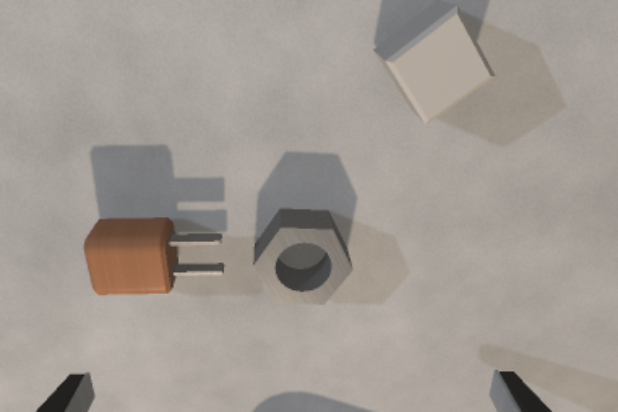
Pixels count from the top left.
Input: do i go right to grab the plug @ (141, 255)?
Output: no
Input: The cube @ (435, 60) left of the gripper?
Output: no
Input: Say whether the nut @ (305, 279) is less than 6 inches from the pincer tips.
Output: yes
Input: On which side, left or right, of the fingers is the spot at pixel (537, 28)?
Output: Right for the spot at pixel (537, 28).
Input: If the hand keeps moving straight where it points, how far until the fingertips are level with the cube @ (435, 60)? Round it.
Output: I'd say 6 centimetres.
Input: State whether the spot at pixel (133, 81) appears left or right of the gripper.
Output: The answer is left.
